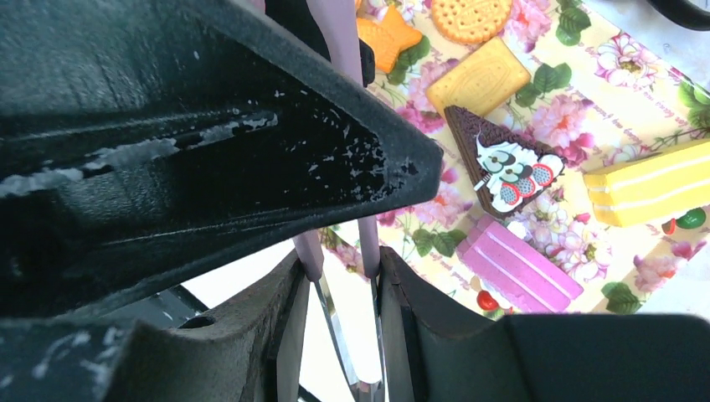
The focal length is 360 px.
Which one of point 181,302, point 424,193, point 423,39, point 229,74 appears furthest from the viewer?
point 181,302

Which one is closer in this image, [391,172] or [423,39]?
[391,172]

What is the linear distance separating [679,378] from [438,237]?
214 mm

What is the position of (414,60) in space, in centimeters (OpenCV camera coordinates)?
(3.8, -9.3, 23.6)

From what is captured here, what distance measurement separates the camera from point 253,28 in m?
0.050

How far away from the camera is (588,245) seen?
0.750 ft

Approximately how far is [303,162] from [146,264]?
32 millimetres

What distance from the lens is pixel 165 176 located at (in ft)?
0.189

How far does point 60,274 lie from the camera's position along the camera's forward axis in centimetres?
5.9

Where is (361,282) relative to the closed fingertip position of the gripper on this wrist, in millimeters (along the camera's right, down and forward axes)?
(8, 36, 111)

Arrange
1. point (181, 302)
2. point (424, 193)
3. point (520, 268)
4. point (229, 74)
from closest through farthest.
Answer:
point (229, 74), point (424, 193), point (520, 268), point (181, 302)

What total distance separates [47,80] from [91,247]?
0.027 m

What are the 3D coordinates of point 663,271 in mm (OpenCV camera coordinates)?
(183, 41, 212)

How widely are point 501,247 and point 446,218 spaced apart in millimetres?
42

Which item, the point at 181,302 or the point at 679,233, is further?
the point at 181,302

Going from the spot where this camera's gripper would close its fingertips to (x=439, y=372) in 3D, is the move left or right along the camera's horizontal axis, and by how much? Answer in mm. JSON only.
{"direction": "right", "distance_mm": 16}

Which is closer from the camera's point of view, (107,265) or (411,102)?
(107,265)

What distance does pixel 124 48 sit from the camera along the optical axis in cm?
4.8

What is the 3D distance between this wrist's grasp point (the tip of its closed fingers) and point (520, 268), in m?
0.118

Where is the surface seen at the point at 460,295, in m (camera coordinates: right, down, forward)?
(0.072, 0.062, 0.245)

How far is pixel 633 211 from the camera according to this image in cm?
19.8

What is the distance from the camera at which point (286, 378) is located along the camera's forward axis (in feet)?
0.296

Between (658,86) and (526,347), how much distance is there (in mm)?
254

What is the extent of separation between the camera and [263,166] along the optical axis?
0.062 m

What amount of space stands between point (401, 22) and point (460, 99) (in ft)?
0.200

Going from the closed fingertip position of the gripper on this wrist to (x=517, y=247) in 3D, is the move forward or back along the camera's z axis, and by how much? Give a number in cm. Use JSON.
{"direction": "forward", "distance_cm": 6.0}

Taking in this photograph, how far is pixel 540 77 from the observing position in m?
0.225
